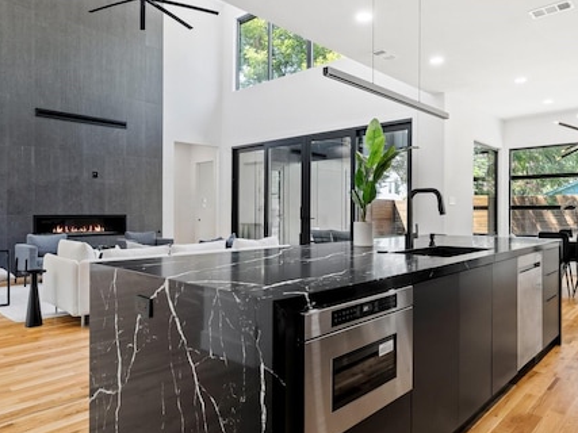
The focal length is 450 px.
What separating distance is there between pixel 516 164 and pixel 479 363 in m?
6.62

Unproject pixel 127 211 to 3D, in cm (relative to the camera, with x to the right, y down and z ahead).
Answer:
(-292, -9, 848)

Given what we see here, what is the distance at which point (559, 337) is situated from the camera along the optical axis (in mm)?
3538

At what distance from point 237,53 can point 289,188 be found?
3.36 m

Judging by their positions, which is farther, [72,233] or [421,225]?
[72,233]

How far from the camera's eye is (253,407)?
1249 mm

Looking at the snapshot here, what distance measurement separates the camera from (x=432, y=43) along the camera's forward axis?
4.48 m

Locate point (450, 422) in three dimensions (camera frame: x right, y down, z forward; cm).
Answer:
(73, 93, 202)

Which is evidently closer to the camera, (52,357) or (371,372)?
(371,372)

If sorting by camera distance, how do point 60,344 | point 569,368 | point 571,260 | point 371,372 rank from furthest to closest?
point 571,260 > point 60,344 > point 569,368 > point 371,372

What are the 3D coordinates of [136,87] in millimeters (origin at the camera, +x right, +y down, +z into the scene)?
(-2817, -2401, 8551)

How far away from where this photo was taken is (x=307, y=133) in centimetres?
778

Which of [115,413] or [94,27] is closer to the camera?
[115,413]

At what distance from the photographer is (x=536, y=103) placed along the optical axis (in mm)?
6677

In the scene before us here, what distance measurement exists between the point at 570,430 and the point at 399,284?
143 cm

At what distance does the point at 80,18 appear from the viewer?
786cm

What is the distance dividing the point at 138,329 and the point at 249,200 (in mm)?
7579

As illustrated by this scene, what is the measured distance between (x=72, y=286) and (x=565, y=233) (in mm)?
6213

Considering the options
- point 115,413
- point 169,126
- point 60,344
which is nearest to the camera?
point 115,413

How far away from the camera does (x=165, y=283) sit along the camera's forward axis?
1.56 m

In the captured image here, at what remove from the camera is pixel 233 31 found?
9.57 metres

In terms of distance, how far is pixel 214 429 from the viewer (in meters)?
1.37

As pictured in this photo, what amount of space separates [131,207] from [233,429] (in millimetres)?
7750
